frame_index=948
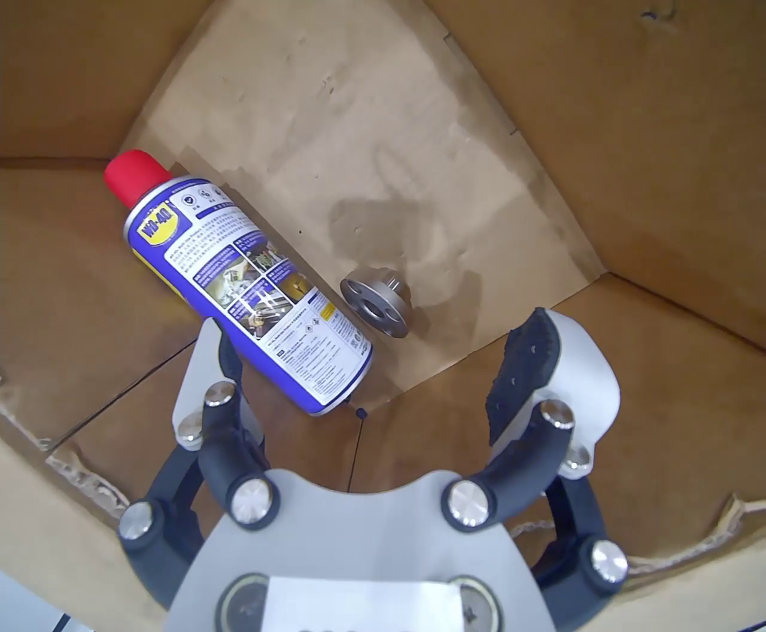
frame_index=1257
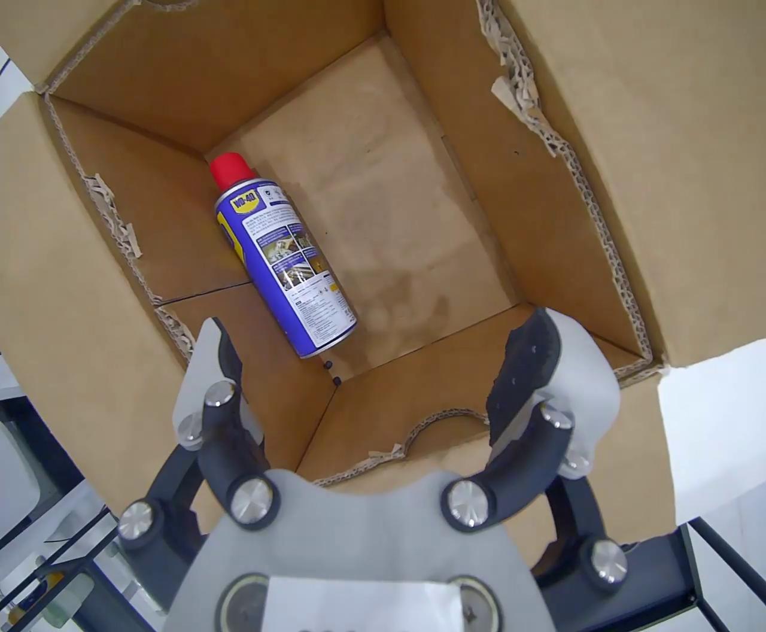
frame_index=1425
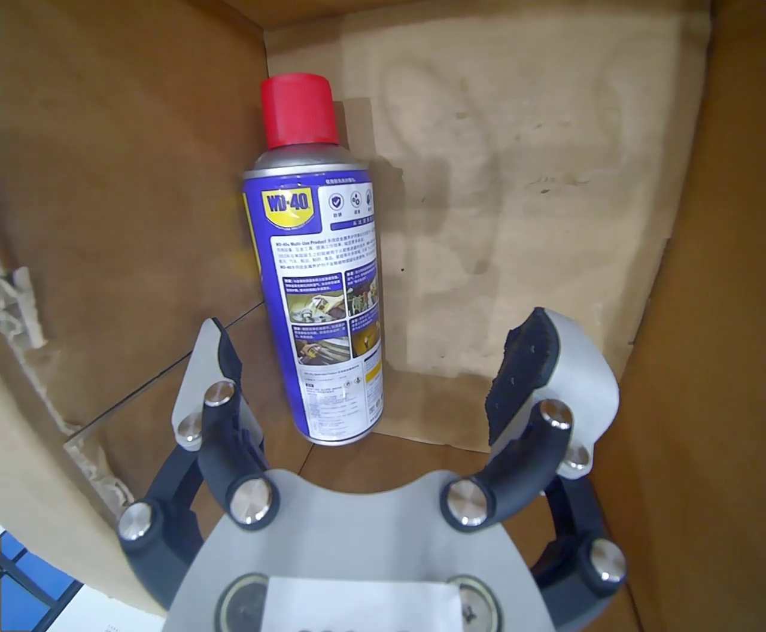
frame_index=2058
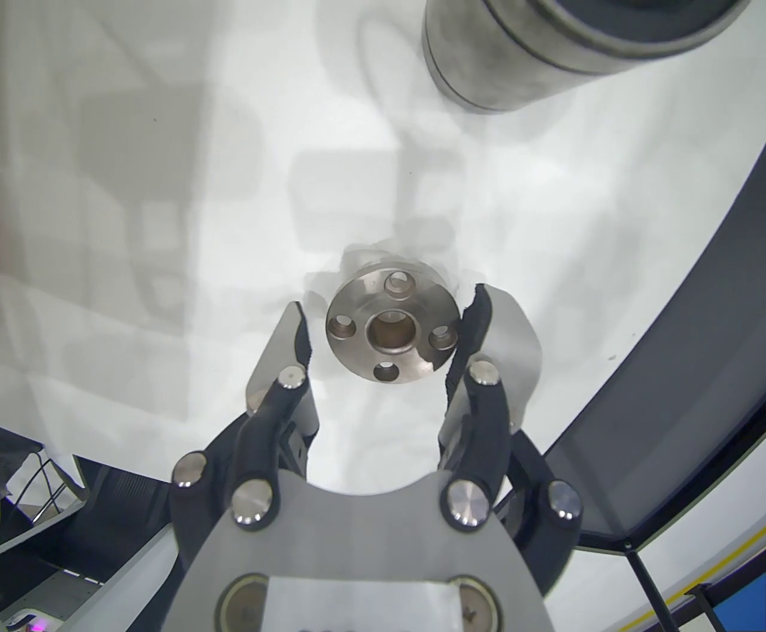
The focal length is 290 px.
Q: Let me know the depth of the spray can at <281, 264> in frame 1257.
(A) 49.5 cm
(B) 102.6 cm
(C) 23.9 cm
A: C
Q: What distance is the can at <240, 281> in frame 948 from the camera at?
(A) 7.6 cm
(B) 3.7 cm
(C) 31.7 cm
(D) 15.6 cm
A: D
